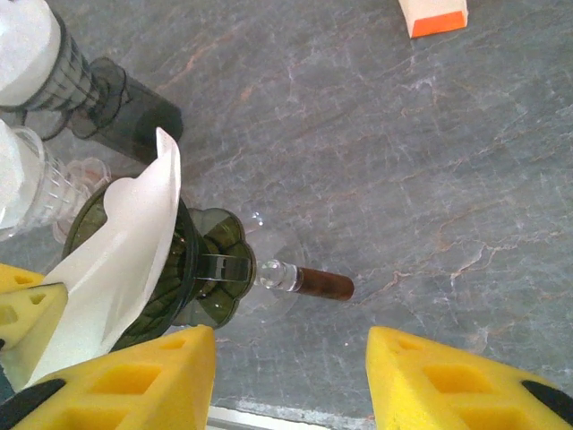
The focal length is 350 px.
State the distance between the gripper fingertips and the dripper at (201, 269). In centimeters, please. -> That's about 11.3cm.
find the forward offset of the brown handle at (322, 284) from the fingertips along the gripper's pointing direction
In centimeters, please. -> 15.6cm more.
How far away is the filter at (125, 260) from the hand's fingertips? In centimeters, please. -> approx 10.4cm
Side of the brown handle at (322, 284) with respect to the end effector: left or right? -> The answer is right.
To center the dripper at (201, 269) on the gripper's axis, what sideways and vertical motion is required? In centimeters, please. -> It's 5.0cm left and 4.1cm down.
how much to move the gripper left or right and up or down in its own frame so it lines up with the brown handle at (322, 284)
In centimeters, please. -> The gripper should go 2.5cm right and 10.0cm down.
